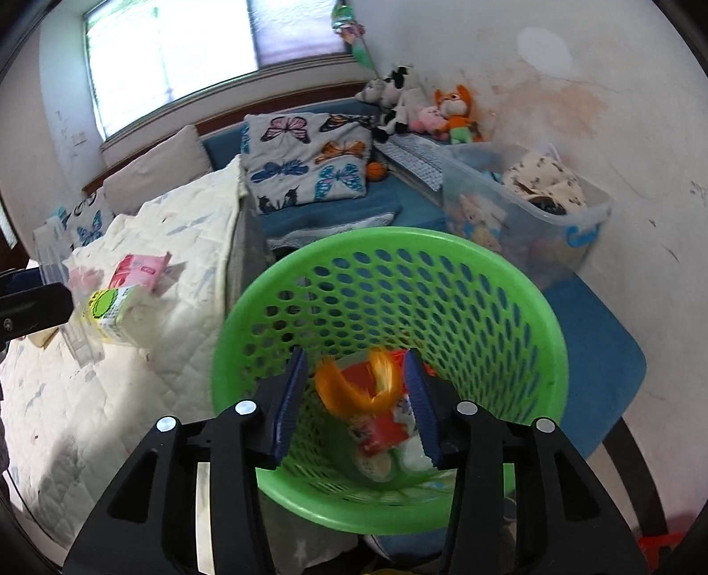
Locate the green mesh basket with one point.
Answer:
(522, 310)

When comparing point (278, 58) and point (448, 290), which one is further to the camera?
point (278, 58)

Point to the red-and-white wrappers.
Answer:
(380, 433)

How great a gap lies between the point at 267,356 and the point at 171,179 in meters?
1.147

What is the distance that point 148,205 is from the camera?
0.488 meters

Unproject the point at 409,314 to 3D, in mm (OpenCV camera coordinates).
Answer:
(69, 34, 336)

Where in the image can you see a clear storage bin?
[531,212]

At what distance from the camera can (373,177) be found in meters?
1.107

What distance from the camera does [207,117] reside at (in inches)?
55.76

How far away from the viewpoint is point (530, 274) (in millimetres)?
518

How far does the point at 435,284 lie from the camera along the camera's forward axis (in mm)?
293

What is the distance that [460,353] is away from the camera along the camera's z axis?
0.313 metres

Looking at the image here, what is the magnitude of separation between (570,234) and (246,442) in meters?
0.574

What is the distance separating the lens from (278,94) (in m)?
1.431

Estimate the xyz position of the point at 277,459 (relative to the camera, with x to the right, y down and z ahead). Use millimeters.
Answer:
(-21, 47, 62)

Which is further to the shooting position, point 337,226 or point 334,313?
point 337,226

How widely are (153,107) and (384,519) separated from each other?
7.721 feet

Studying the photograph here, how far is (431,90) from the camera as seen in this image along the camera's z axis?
92.4 centimetres

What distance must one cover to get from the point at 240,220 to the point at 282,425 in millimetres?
372
